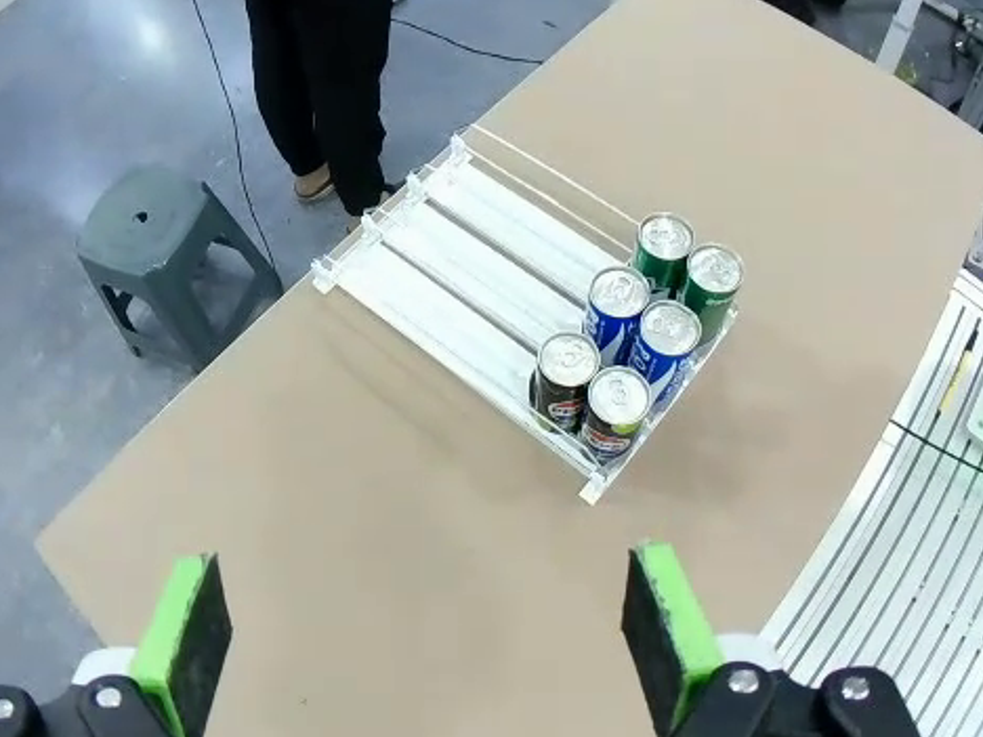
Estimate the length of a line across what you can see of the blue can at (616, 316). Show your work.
Physical span ≈ 4.6 cm
Edge pixels: (586, 305), (637, 324)
Span in the image = √((637 − 586)² + (324 − 305)²) = 54 px
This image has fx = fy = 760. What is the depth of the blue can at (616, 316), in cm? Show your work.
Distance from the camera = focal length × physical span ÷ span in the image = 760 × 4.6 ÷ 54 = 64.7 cm
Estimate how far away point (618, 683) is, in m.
0.60
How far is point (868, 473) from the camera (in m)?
0.79
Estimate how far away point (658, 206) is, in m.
0.83
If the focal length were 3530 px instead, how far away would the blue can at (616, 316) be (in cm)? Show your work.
Distance from the camera = focal length × physical span ÷ span in the image = 3530 × 4.6 ÷ 54 = 300.7 cm
